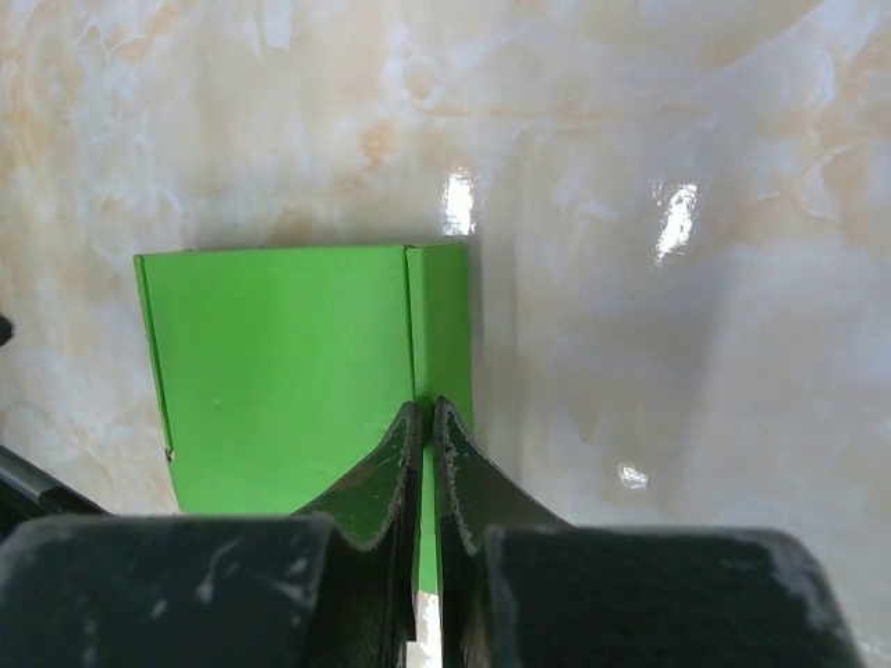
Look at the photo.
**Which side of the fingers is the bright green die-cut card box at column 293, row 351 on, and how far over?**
4.3 centimetres to the left

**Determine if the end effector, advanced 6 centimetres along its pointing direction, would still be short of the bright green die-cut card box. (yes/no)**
no

